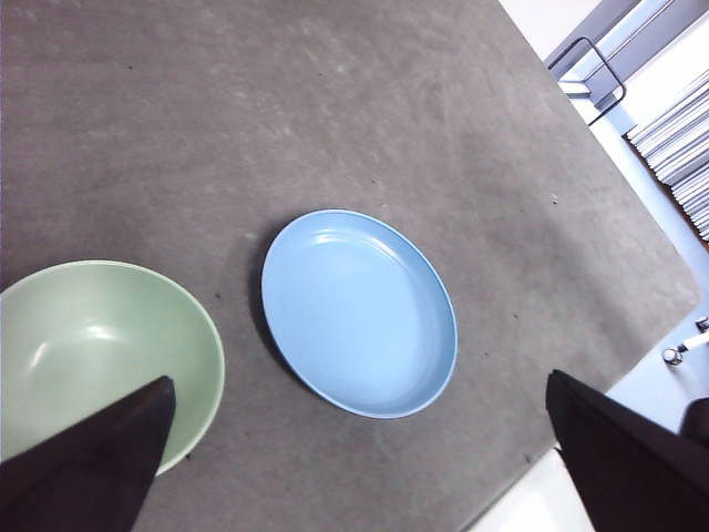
how much left or right till im lined up with the blue plate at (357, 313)
Answer in centimeters.
left by 0.6
How distant is the green bowl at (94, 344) from the gripper fingertips (centimeters)?
28.4
Does the TCP fall short of the blue plate after 60 centimeters along its heading? (yes/no)
No
